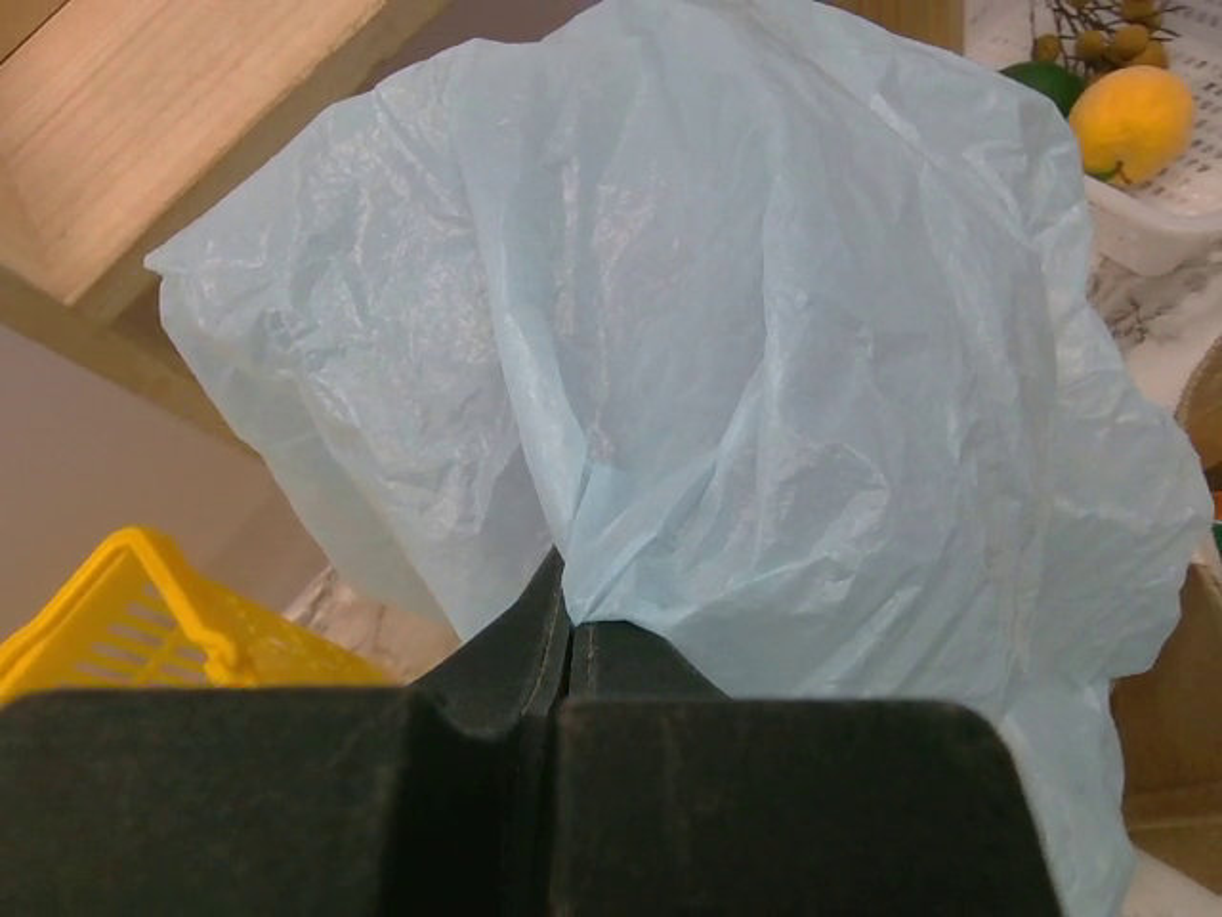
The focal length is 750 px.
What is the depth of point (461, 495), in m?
0.138
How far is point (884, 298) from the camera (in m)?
0.129
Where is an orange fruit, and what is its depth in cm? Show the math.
Pixel: (1131, 119)
Edge pixels: (1118, 72), (1154, 179)
Span in pixels = √((1154 - 1118)² + (179 - 72)²) = 113 px
Physical span ≈ 7.8 cm
Depth = focal length × physical span / span in pixels = 750 × 7.8 / 113 = 51.8 cm
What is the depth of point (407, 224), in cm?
14.6
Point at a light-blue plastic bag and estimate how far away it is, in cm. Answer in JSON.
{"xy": [766, 325], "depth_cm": 12.1}
